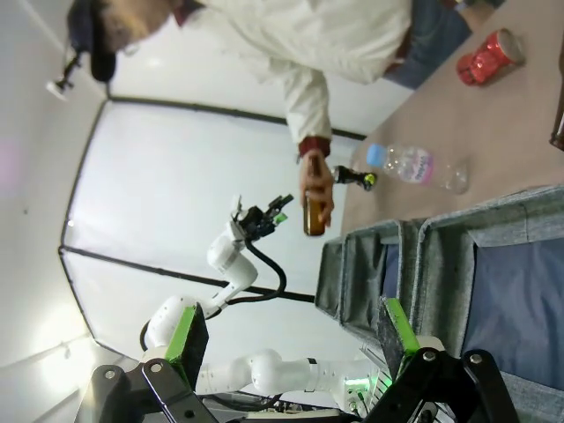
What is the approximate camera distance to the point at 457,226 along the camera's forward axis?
39.2cm

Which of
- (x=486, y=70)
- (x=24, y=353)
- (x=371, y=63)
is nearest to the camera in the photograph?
(x=486, y=70)

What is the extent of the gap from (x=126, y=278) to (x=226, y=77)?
3.647 ft

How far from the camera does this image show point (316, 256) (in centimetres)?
157.9

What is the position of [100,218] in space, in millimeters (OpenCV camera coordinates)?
(-936, 7, 1479)

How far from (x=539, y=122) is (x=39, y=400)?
2.444 m

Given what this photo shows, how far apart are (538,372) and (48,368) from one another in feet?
7.815

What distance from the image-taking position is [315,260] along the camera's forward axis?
1.573m

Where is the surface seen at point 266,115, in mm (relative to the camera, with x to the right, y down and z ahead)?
(-86, -554, 1691)

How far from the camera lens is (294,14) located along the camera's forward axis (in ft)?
1.850

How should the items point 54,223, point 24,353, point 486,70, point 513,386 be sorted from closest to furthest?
point 513,386, point 486,70, point 24,353, point 54,223

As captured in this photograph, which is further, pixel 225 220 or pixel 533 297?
pixel 225 220

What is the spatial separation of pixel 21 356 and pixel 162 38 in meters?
1.955

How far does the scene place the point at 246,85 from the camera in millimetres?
1506

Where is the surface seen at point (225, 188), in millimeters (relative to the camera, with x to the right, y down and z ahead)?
(-286, -148, 1589)

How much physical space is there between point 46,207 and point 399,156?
2.025 m

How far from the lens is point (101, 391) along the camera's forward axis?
7.9 cm

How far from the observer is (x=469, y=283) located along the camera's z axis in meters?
0.391

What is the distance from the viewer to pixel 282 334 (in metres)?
1.527

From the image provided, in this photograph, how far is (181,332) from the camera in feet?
0.377

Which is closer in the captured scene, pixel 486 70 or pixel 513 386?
pixel 513 386

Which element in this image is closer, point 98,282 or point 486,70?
point 486,70

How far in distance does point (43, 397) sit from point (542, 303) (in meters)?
2.352
